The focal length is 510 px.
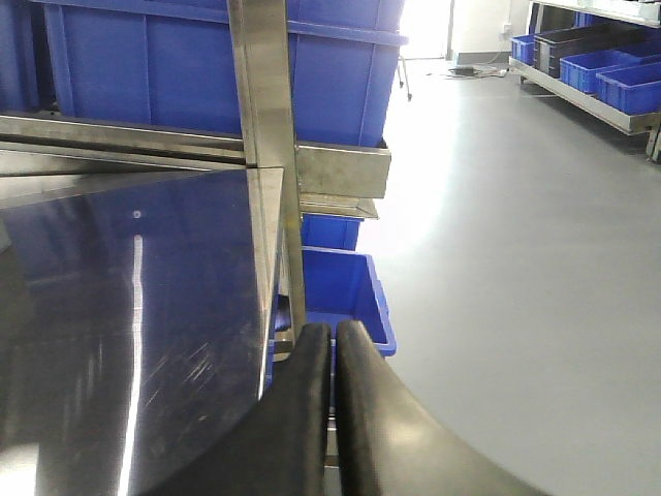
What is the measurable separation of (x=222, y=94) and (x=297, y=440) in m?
0.674

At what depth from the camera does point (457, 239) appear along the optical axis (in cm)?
208.4

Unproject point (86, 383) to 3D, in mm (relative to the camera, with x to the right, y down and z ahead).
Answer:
(-148, 93, 315)

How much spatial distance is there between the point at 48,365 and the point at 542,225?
2.133m

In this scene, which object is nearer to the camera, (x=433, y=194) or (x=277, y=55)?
(x=277, y=55)

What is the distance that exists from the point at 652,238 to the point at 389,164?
1.806 metres

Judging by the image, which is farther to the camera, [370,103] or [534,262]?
[534,262]

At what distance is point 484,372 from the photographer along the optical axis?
1413mm

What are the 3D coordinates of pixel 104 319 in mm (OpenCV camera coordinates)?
(-162, 64, 373)

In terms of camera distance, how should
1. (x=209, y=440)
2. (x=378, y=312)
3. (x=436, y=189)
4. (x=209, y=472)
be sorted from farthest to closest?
(x=436, y=189)
(x=378, y=312)
(x=209, y=440)
(x=209, y=472)

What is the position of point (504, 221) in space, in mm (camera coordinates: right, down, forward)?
(756, -43, 2212)

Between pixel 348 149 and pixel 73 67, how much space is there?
37.5 centimetres

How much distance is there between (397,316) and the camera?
1.642 meters

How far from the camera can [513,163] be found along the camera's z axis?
2812mm

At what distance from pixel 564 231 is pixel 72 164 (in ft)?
6.409

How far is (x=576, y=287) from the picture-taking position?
5.785ft

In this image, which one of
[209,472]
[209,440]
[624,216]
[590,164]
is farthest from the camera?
[590,164]

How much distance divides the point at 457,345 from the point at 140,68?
3.859 ft

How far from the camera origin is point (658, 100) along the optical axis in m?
2.776

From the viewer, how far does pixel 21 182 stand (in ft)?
2.050

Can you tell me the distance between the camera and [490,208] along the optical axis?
91.65 inches

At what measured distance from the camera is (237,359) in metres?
0.332

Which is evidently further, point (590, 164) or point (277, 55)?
point (590, 164)
